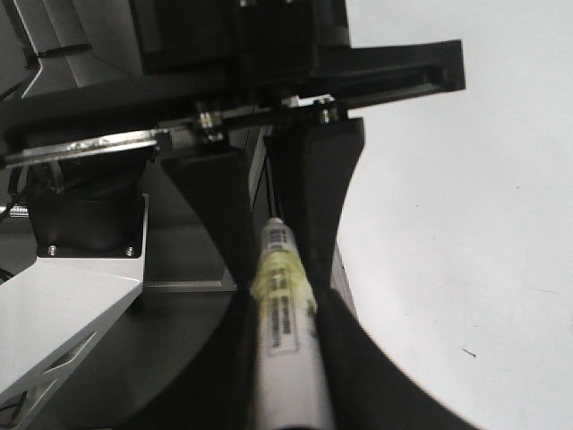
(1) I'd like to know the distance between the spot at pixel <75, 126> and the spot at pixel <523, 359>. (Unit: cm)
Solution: 28 centimeters or so.
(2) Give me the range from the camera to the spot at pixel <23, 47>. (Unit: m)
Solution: The depth is 0.34 meters.
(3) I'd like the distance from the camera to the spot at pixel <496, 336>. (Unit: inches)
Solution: Depth: 11 inches.
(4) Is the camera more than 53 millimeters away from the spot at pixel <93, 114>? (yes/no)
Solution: yes
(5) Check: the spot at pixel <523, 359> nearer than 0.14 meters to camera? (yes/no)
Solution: no
